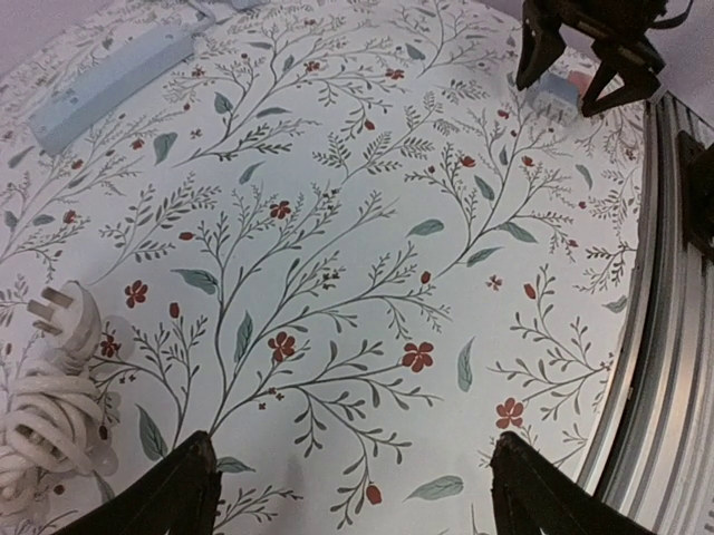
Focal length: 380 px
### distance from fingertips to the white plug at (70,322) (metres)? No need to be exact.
approx. 0.15 m

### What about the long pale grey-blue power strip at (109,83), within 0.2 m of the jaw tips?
no

